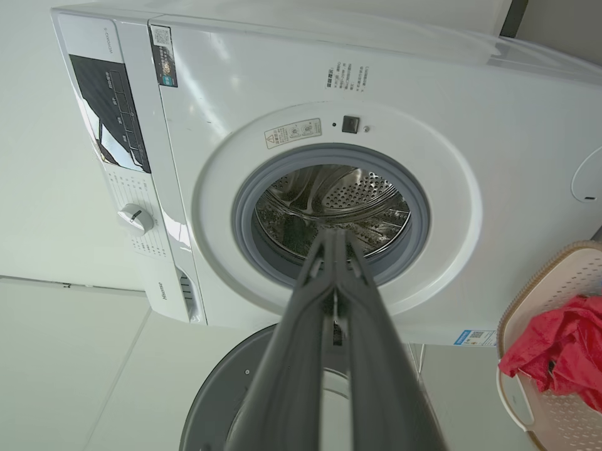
Of the two, point (68, 419) and point (150, 352), the one nearest the camera is point (68, 419).
The vector from point (89, 206) to point (42, 358) has a length of 0.65 meters.
Point (190, 260) lies at roughly 0.59 meters from the camera.
A straight line from point (190, 260) to point (26, 213) would be 1.16 meters long.
The z-distance from the camera to point (26, 213) is 1.32 meters.
Taking depth into account, point (68, 419) and point (98, 372) are 0.18 meters apart.
The camera sees point (89, 206) at a depth of 1.27 meters.
